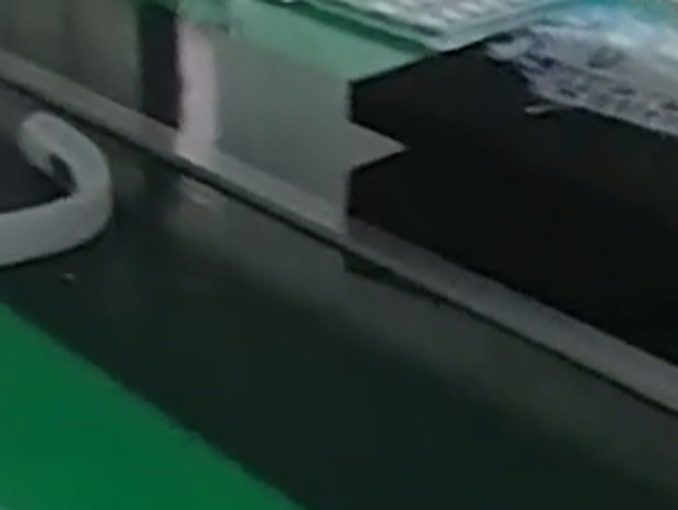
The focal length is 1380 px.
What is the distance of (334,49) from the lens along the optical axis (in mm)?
1817

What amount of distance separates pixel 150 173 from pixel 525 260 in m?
0.38

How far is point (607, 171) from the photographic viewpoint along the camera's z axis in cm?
124.7

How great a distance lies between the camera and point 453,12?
1753 millimetres

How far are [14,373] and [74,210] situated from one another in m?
0.18

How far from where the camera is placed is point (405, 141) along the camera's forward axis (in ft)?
4.18

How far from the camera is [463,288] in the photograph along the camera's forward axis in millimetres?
1129

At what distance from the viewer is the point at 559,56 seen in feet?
4.55

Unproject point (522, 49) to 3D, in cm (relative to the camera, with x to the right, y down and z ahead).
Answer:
(18.6, -20.8, 139.6)

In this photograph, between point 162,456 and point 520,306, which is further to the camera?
point 520,306

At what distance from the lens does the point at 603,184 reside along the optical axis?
124.5 centimetres

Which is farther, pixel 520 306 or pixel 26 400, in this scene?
pixel 520 306

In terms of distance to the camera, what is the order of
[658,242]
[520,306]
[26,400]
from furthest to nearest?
[658,242]
[520,306]
[26,400]

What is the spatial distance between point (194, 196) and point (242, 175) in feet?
0.26

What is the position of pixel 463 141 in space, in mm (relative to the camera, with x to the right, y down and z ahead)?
(114, -104, 1267)

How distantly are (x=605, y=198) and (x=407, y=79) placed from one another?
0.697 feet

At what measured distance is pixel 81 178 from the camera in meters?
1.18

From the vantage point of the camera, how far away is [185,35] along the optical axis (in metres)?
1.95

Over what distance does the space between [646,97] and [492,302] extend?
0.914ft

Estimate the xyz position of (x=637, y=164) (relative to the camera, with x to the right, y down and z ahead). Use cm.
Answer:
(27.1, -8.2, 124.6)

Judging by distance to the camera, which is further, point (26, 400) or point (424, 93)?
point (424, 93)

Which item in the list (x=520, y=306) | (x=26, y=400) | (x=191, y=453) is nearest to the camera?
(x=191, y=453)

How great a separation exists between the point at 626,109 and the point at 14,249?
1.813 ft
